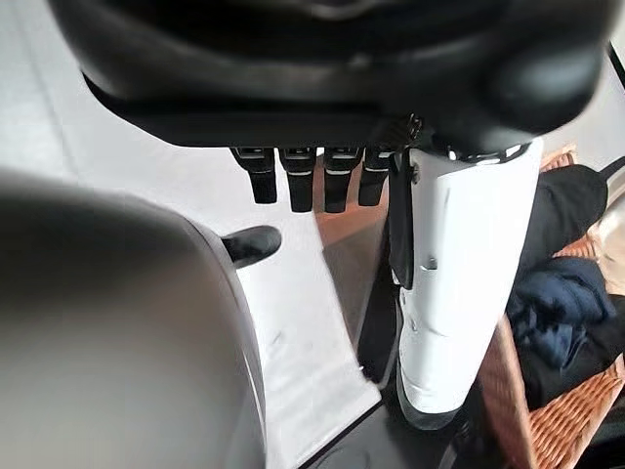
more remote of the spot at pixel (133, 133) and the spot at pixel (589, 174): the spot at pixel (133, 133)
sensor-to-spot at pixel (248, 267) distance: 53.7 centimetres
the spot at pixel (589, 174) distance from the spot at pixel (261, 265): 48.6 centimetres
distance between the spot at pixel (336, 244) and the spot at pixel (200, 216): 24.8 centimetres
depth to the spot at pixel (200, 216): 51.4 centimetres
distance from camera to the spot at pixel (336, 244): 60.7 centimetres
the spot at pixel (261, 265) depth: 54.6 centimetres
